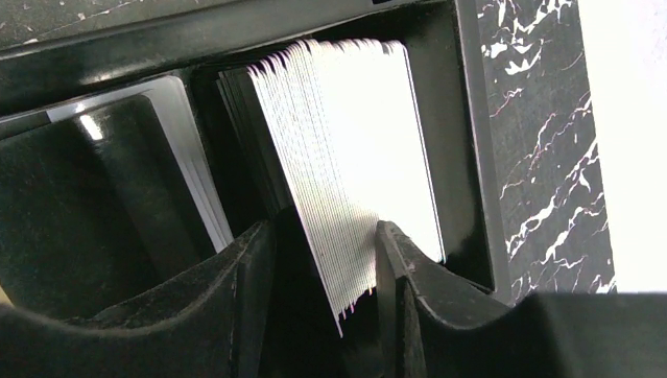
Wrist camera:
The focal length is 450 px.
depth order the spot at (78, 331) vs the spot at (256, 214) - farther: the spot at (256, 214)
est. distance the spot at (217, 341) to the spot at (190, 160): 91 millimetres
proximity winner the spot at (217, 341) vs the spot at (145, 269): the spot at (217, 341)
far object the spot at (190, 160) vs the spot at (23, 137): the spot at (190, 160)
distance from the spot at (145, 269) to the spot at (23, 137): 56 millimetres
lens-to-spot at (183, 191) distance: 161 millimetres
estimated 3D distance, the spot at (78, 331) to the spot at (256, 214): 120 millimetres
